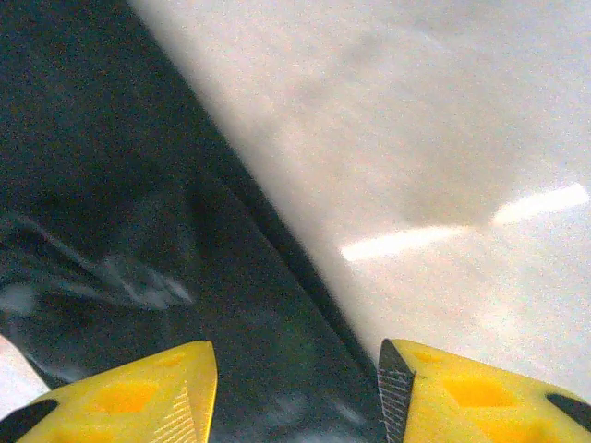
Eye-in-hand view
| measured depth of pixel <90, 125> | 122 millimetres |
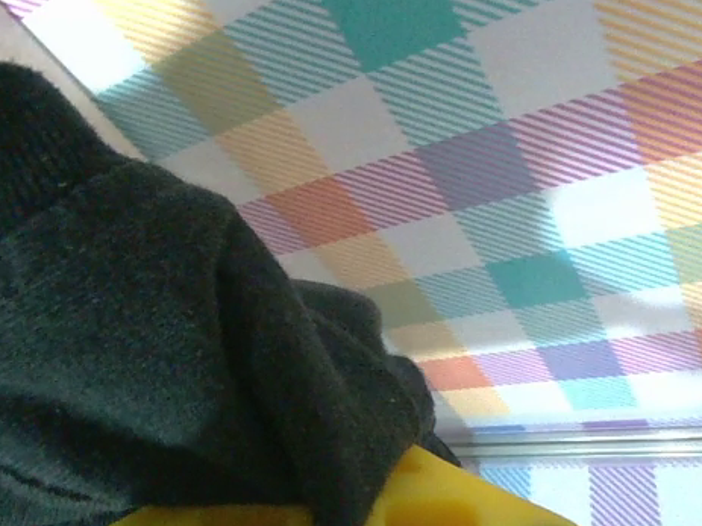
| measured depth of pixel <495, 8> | 425 millimetres |
